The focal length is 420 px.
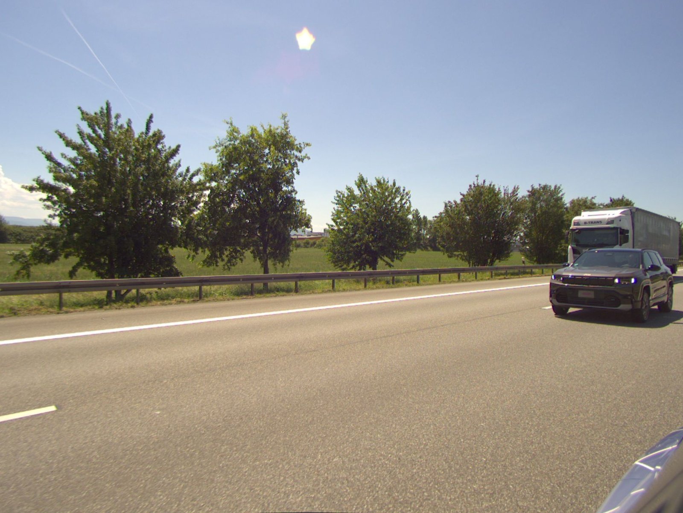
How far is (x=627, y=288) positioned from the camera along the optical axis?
32.0 ft

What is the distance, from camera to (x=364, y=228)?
2564cm

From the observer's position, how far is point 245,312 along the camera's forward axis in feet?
33.3

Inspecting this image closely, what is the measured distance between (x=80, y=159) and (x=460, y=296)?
1428 centimetres

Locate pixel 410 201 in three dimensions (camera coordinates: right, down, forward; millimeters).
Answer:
(4468, -3454, 28086)

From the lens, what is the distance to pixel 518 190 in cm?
3629

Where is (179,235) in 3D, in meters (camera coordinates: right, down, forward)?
(-6.64, -0.81, 16.91)

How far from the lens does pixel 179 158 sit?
1737cm

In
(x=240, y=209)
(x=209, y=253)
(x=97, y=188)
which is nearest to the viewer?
(x=97, y=188)

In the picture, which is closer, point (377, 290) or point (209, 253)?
point (377, 290)

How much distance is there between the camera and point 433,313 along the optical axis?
10472mm

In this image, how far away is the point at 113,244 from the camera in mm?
13747

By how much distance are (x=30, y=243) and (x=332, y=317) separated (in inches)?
431

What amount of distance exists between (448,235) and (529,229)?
15271mm

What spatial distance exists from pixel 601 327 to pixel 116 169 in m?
14.5

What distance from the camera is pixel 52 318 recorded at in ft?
29.1

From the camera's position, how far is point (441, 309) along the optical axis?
1132cm

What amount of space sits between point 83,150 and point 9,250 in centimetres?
424

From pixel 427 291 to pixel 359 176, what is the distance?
13.2 meters

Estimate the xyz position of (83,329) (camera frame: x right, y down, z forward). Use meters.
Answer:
(-4.83, 1.32, 7.59)

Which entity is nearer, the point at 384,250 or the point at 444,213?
the point at 384,250

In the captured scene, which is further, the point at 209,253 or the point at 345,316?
the point at 209,253

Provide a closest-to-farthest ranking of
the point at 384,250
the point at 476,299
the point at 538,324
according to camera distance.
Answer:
the point at 538,324, the point at 476,299, the point at 384,250
